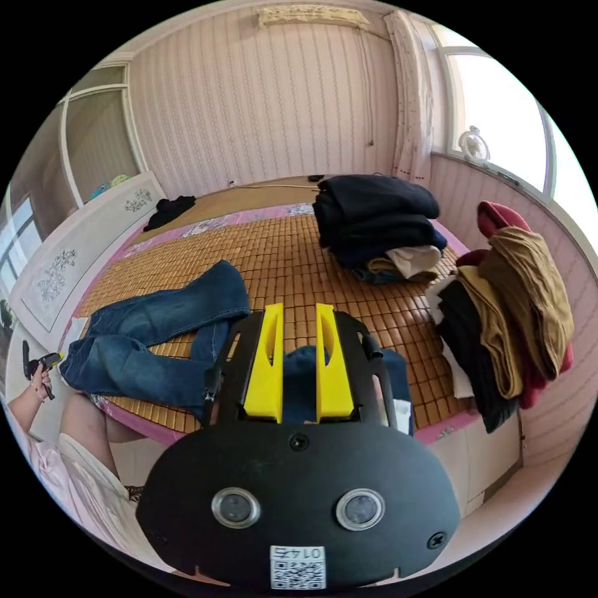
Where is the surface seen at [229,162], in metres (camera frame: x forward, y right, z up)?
(1.257, -0.675, 1.374)

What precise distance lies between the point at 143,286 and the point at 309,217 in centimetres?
76.6

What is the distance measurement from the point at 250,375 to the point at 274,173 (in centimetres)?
187.6

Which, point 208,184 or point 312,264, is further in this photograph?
point 208,184

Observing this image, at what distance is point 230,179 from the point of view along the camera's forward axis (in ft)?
4.555

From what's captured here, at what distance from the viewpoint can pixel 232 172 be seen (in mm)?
1337

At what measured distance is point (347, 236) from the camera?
0.314 metres

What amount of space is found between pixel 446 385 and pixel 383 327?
17.3 cm

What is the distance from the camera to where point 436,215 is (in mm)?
328

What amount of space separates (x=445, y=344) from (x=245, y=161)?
193.1cm

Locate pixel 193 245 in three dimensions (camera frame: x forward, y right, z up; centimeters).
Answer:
(68.5, -48.7, 27.9)

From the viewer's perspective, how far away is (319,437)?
0.148ft

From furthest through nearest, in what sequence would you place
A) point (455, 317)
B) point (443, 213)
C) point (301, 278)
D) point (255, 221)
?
point (443, 213) → point (255, 221) → point (301, 278) → point (455, 317)

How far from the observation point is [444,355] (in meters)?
0.244

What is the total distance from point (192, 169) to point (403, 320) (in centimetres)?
211.5

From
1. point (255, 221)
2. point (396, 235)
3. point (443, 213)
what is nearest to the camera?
point (396, 235)

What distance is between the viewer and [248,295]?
1.400 feet

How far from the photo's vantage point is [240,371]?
72 millimetres

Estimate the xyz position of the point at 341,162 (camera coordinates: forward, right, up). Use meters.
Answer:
(1.331, 0.397, 1.393)

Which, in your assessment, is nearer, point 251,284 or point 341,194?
point 341,194

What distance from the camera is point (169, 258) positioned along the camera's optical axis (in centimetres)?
64.4

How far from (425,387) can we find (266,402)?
315 millimetres
